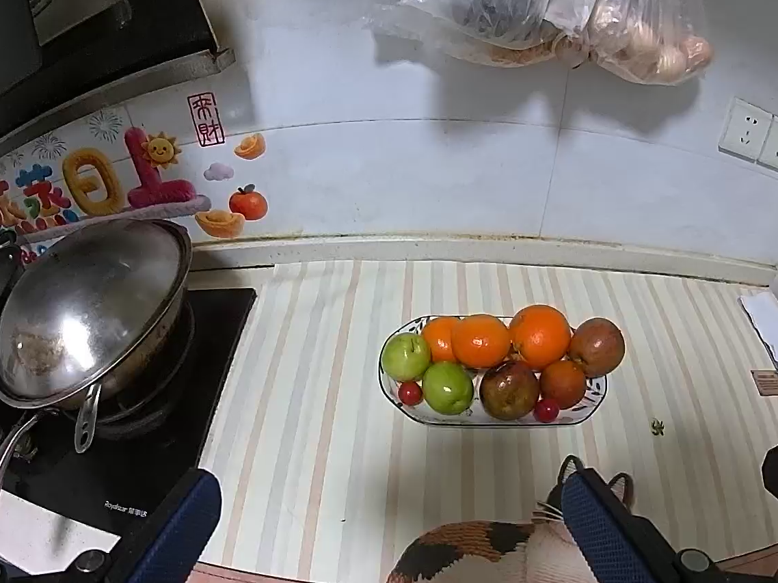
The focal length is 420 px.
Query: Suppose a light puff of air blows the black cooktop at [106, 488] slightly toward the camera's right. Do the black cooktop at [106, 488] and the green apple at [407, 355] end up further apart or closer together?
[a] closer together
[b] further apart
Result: [a]
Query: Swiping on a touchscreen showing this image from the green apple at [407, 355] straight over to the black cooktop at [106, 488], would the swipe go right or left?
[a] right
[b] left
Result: [b]
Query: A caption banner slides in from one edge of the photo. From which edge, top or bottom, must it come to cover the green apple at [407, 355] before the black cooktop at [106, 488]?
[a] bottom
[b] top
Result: [b]
